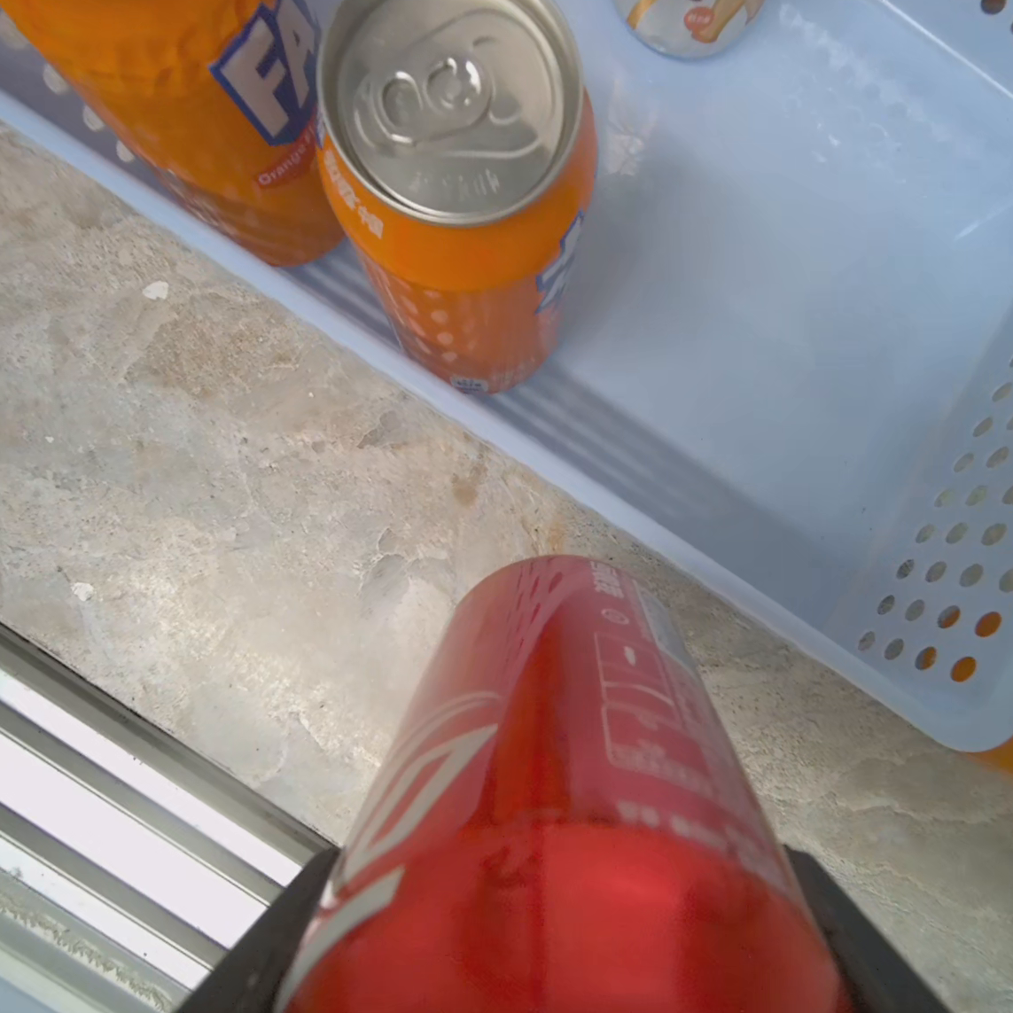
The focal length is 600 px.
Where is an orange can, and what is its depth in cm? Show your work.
Location: (450, 74)
Edge pixels: (326, 183), (593, 183)
Span in pixels = 593 - 326 = 267 px
Actual span: about 5.9 cm
Distance from the camera = focal length * actual span / span in pixels = 600 * 5.9 / 267 = 13.3 cm
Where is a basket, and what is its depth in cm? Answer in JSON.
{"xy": [970, 174], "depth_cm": 25.2}
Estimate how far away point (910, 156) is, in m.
0.251
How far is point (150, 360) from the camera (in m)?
0.232
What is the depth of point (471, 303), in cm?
14.9
